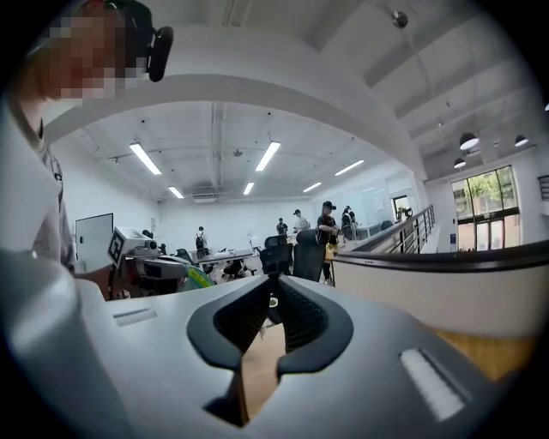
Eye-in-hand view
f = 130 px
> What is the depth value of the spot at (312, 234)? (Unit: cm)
The camera is 131.2 cm from the spot at (312, 234).
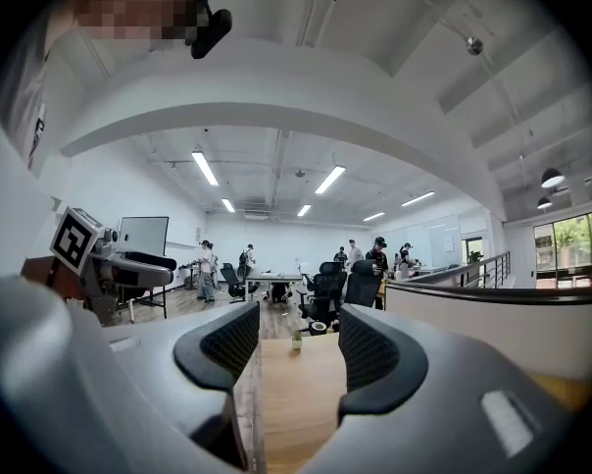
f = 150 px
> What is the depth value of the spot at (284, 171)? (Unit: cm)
The camera is 382.2 cm from the spot at (284, 171).
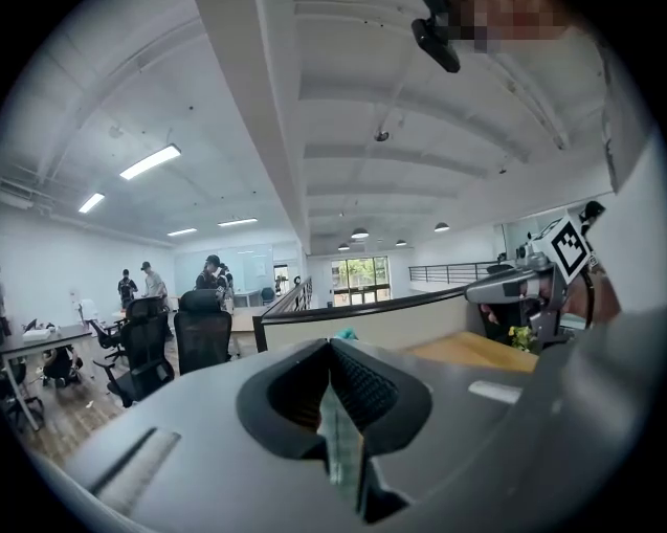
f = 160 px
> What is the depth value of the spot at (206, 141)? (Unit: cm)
The camera is 188.9 cm from the spot at (206, 141).
